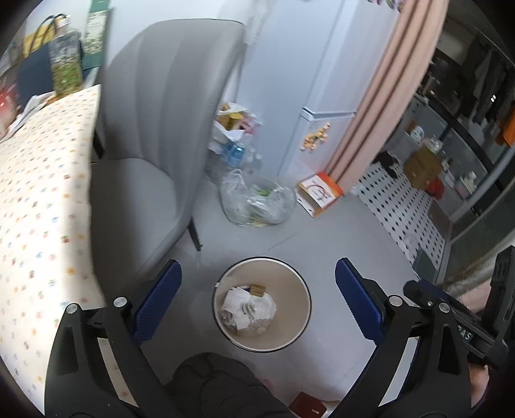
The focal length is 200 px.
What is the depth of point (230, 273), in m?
0.455
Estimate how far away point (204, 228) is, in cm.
96.6
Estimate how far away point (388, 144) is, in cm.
199.5
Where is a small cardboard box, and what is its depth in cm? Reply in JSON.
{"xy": [317, 192], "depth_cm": 114.3}
